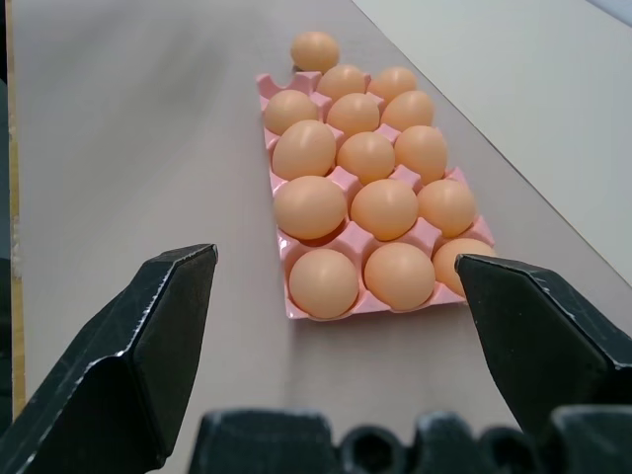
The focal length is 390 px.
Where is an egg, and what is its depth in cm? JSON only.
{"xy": [316, 49], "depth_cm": 37.6}
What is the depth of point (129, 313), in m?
0.06
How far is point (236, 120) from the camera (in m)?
0.35
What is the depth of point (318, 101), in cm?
32.3
